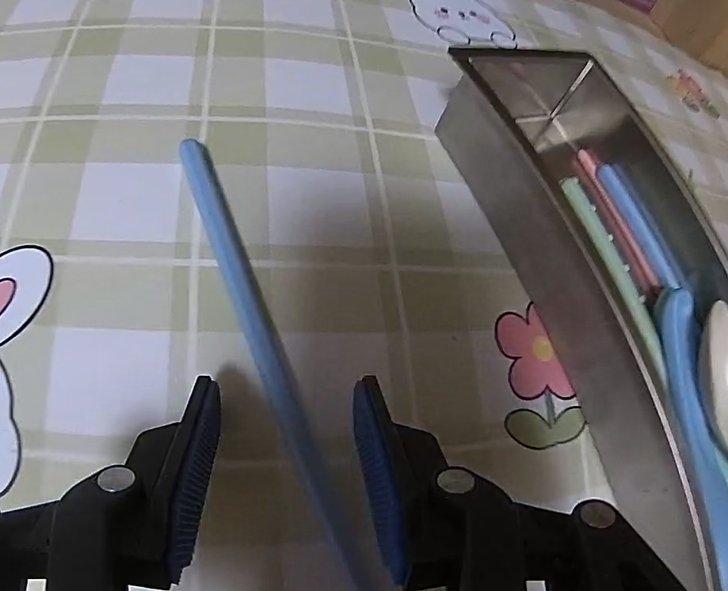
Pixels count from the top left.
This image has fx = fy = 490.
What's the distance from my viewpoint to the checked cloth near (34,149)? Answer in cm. 14.1 cm.
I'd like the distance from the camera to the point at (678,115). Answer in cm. 29.9 cm.
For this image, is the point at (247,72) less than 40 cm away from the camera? Yes.
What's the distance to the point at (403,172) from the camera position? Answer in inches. 7.2 in.
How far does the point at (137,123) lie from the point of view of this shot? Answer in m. 0.158 m.
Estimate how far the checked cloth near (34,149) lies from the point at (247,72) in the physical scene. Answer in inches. 3.6 in.
